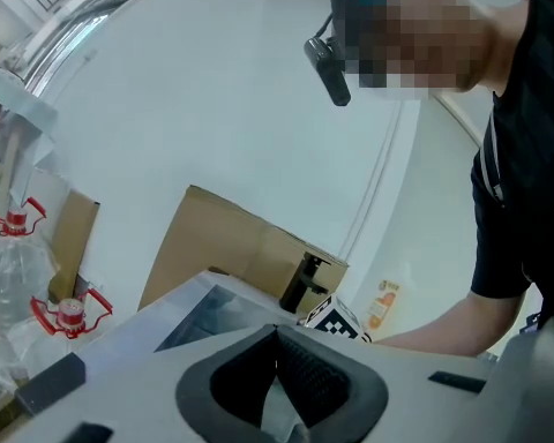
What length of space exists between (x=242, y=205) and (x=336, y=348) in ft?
1.76

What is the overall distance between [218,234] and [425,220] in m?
0.83

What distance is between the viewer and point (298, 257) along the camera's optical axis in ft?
1.82

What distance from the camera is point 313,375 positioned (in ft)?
0.20

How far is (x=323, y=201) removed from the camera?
61.1 cm

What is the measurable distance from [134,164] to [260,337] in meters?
0.78

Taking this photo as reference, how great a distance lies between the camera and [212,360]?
0.06 m

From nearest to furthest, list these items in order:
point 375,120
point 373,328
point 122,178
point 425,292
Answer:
1. point 373,328
2. point 425,292
3. point 122,178
4. point 375,120

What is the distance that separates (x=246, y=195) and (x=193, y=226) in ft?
0.67

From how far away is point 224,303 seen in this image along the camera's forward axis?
0.39 meters

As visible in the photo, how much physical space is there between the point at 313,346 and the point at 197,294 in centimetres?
29.2

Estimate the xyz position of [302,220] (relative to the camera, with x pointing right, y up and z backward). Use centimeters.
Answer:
(8.9, 0.3, -59.4)

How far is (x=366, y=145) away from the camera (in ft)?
2.17

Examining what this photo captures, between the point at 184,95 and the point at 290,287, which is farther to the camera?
the point at 184,95

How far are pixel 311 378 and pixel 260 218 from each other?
51.2cm

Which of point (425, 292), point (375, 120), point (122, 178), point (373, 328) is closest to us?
point (373, 328)

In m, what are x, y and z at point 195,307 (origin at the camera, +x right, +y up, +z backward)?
(-0.144, -0.149, -0.265)

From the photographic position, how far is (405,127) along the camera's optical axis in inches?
27.36

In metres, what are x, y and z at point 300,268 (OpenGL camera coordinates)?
(0.066, -0.129, -0.468)

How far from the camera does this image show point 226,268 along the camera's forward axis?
1.732 feet

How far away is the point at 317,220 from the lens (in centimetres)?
60.0

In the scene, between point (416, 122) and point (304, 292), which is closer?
point (304, 292)

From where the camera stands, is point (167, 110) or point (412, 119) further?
point (412, 119)
